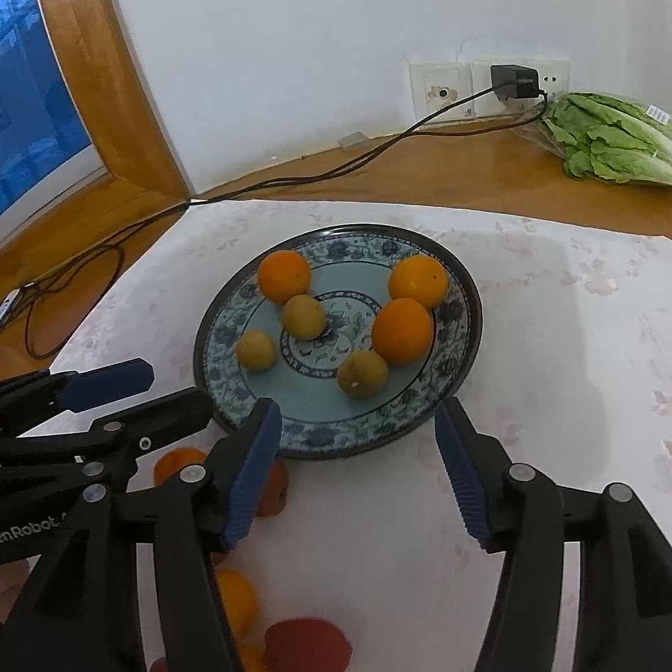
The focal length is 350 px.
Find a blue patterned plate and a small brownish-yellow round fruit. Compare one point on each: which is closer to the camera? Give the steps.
Blue patterned plate: pixel (351, 259), depth ≈ 25.5 cm
Small brownish-yellow round fruit: pixel (303, 313), depth ≈ 20.3 cm
Comparison: 20.3 < 25.5
Closer to the camera: small brownish-yellow round fruit
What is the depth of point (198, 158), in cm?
40.8
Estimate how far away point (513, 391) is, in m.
0.171
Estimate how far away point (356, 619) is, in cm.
11.1
